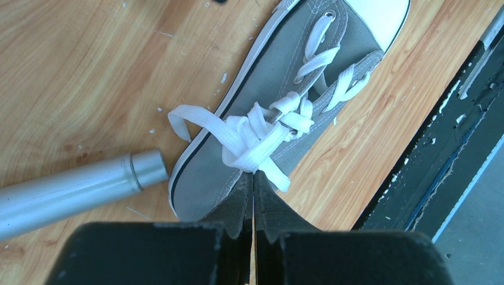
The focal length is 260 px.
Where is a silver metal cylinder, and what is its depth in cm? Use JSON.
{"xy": [46, 199], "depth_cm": 16.4}
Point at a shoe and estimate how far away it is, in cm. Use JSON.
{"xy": [321, 46], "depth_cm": 17.5}
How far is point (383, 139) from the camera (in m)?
0.27
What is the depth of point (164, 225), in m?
0.03
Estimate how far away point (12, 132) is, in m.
0.17
